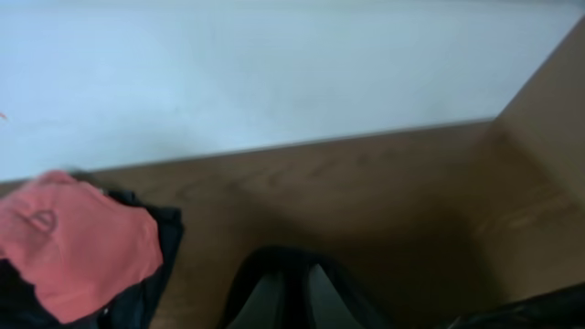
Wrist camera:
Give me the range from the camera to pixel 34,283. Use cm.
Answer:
39.1
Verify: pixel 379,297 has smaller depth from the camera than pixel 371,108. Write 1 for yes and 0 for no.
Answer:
1
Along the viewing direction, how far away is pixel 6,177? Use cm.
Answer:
59.8
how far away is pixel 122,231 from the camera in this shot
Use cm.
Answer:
46.4
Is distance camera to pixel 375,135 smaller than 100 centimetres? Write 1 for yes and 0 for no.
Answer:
1
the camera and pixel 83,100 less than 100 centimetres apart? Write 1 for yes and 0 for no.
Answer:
1
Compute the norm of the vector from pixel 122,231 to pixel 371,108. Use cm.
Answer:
60.9
